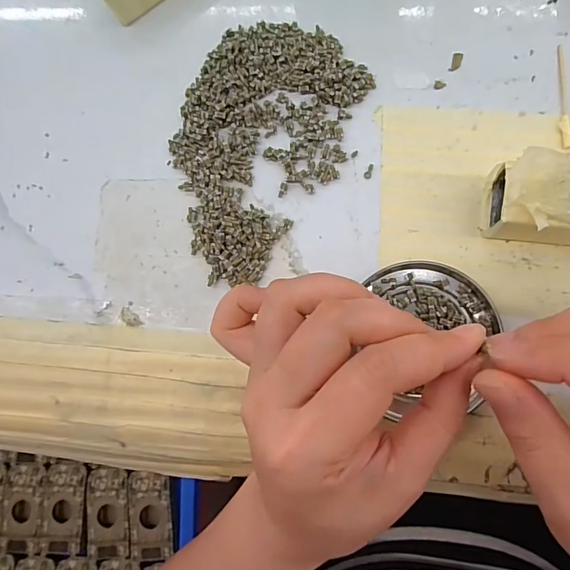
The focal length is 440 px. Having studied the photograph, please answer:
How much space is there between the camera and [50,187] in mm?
276

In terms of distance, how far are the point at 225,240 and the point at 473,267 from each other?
13.2 centimetres

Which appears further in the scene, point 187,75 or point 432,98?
point 187,75

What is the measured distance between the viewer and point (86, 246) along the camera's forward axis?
0.869ft

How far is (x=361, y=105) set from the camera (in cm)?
24.2

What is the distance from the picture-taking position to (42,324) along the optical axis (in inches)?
10.39

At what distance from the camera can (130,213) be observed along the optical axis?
0.262m

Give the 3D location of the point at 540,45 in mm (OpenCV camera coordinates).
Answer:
(142, -133, 227)

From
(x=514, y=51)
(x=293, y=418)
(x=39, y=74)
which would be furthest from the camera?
(x=39, y=74)

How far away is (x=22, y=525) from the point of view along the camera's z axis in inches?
21.49

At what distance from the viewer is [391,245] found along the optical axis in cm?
23.0

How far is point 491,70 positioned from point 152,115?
0.645ft

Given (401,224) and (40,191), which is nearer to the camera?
(401,224)

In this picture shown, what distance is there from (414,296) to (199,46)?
0.197m

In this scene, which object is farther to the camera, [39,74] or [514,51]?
[39,74]

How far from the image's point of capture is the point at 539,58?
226mm

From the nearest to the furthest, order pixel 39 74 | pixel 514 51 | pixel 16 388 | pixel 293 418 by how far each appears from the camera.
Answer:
pixel 293 418 → pixel 514 51 → pixel 16 388 → pixel 39 74

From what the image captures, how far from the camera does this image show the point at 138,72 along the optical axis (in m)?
0.272

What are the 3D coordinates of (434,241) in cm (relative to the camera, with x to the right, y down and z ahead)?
(8.1, -2.4, 22.7)

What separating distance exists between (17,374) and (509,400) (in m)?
0.248

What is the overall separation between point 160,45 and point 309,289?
206 millimetres

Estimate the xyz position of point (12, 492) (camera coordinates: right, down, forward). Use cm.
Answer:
(-31.7, 24.3, 55.2)

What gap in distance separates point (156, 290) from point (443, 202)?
0.166 metres
